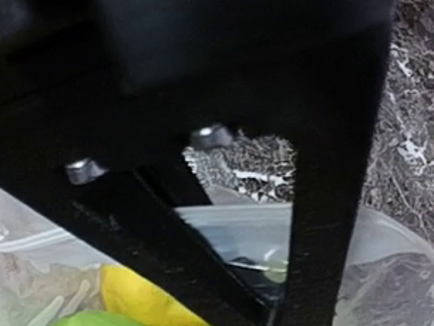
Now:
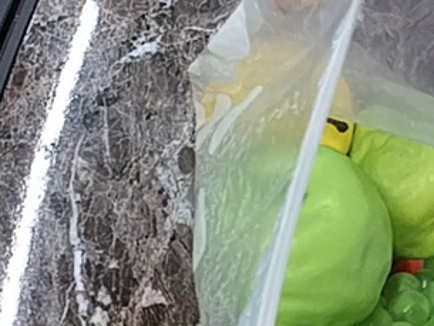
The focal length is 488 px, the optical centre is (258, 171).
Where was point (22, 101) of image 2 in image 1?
out of view
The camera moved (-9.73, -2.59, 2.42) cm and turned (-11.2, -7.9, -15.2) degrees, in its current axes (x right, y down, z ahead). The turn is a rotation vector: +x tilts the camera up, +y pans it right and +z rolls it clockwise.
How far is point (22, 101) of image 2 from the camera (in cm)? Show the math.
Same point in image 1: out of view, so can't triangulate
Estimated depth ≈ 28.1 cm
